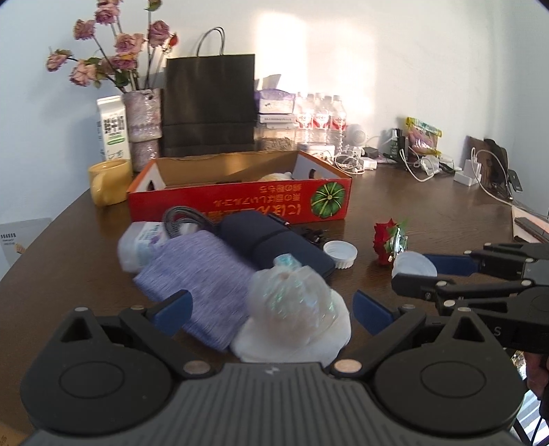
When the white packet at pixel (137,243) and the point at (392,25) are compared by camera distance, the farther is the point at (392,25).
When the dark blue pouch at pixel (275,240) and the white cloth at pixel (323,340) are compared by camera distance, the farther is the dark blue pouch.
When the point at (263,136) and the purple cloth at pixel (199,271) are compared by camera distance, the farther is the point at (263,136).
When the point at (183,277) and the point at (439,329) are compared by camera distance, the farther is the point at (183,277).
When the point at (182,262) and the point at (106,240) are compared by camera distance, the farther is the point at (106,240).
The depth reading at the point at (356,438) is 3.4 centimeters.
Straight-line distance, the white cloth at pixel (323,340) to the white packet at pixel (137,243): 20.4 centimeters.
